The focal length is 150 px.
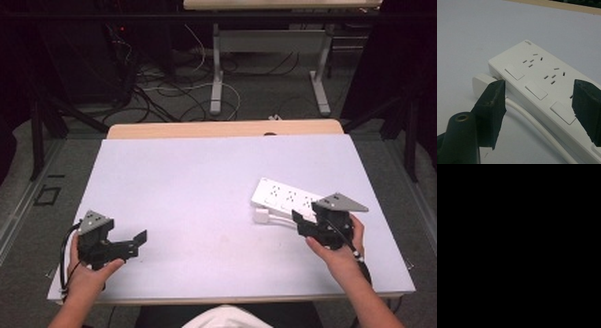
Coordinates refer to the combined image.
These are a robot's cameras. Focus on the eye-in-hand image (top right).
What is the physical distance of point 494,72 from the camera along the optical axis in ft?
0.763

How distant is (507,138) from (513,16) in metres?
0.302

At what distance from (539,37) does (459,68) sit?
0.170 m

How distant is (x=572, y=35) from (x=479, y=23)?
21.9 cm

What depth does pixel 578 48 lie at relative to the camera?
0.931 ft

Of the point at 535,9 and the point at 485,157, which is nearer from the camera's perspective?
the point at 485,157

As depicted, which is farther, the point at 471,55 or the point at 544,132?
the point at 471,55

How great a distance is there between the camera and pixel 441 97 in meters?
0.224

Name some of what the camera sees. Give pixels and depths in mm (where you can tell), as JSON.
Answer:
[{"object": "white cable", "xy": [534, 121]}, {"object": "small white plug", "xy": [484, 83]}, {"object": "white power strip", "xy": [552, 89], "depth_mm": 193}]

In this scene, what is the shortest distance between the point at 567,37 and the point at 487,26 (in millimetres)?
184

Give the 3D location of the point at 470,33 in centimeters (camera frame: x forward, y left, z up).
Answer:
(33.3, 10.7, 10.8)

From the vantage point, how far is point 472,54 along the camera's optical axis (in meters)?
0.284

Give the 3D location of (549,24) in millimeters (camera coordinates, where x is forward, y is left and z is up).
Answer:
(342, -71, 133)

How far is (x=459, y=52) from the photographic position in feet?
0.958

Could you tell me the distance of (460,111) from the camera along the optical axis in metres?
0.207

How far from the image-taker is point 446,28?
35.1 centimetres

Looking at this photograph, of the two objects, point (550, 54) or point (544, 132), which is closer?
point (544, 132)

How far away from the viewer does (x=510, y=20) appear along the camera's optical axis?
14.27 inches
